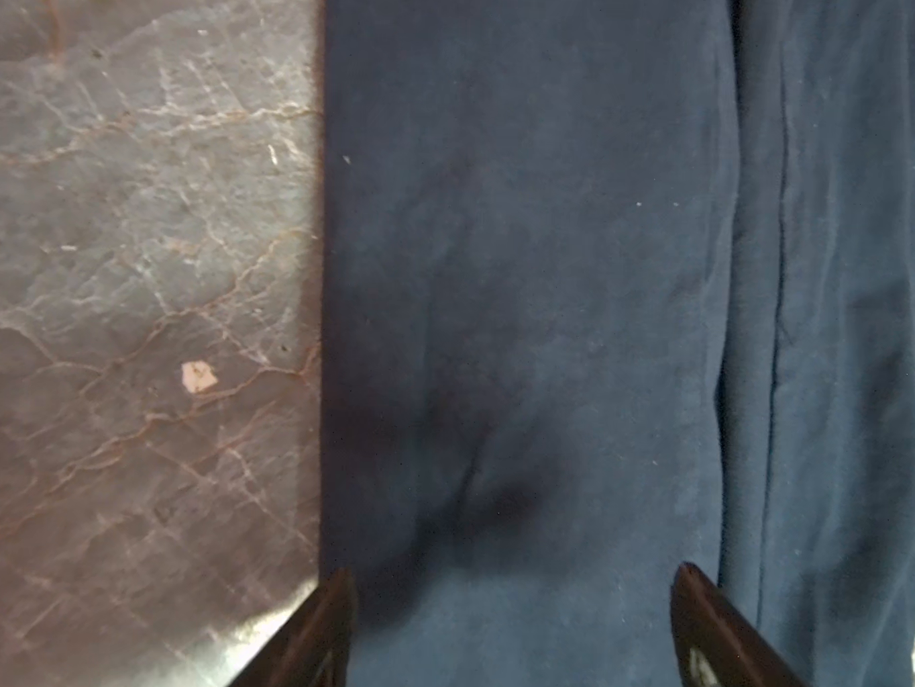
Q: How far away is the cloth near (536, 248) from the hand's fingertips? No need to be exact.
A: 81mm.
